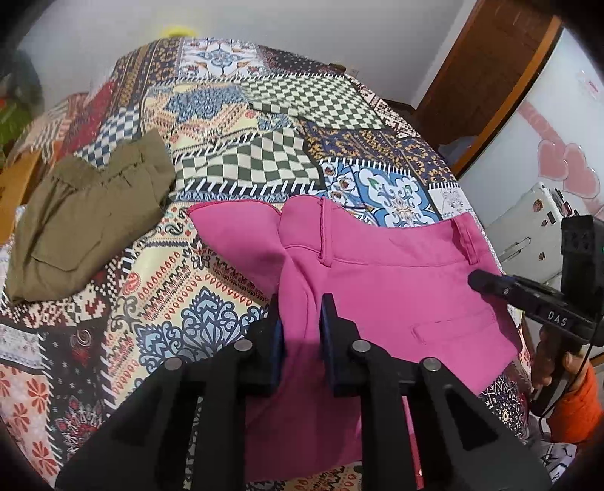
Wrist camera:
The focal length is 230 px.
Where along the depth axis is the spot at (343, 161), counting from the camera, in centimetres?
Close to 26.9 centimetres.

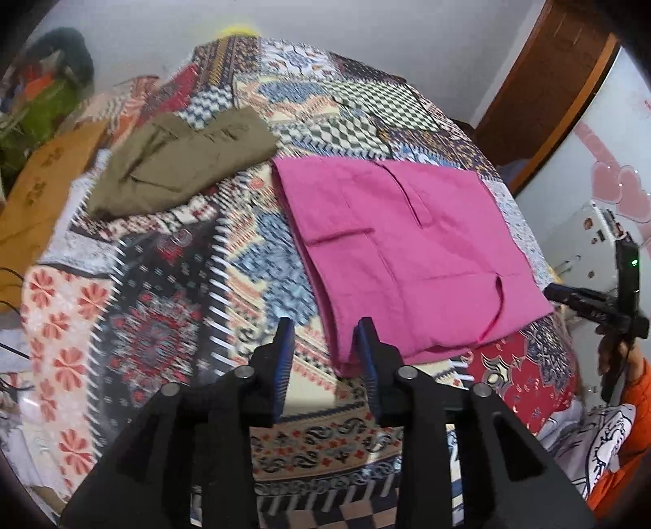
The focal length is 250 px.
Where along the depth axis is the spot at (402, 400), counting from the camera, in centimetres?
Close to 6.9 centimetres.

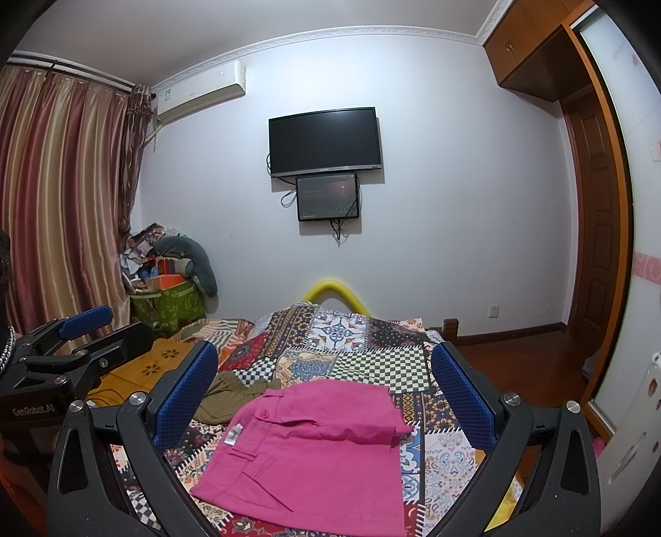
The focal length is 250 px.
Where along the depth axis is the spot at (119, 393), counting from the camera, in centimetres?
Close to 58.1 centimetres.

